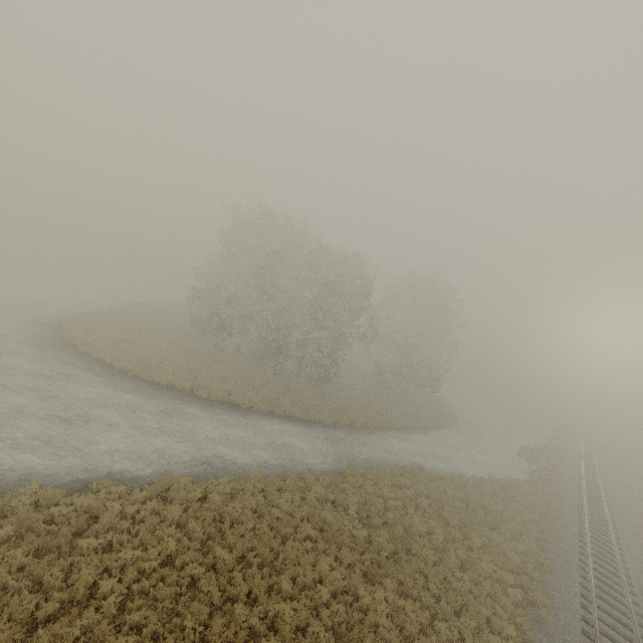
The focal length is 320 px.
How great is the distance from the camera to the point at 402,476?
22250 millimetres

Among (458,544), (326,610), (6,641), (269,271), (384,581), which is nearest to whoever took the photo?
(6,641)

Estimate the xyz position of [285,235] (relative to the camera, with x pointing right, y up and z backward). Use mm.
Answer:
(-3654, 8800, -32938)

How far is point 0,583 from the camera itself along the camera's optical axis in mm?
8383

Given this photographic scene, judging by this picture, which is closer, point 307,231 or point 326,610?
point 326,610

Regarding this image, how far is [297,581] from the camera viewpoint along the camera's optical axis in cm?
1138

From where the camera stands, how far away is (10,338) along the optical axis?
2203cm

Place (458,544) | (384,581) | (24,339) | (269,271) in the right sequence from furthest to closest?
1. (269,271)
2. (24,339)
3. (458,544)
4. (384,581)

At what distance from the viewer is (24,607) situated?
7844 millimetres

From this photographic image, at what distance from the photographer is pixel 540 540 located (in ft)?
66.2

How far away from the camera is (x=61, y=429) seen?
15.4 metres

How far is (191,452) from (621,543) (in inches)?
1185

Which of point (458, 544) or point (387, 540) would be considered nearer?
point (387, 540)

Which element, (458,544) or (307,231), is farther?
(307,231)

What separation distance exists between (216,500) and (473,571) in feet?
41.1

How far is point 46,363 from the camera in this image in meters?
20.5

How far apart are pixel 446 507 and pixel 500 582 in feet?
15.2

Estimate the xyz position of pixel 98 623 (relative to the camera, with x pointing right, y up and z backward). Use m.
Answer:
(-5.81, -7.89, -8.40)

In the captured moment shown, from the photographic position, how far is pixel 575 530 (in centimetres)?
2211
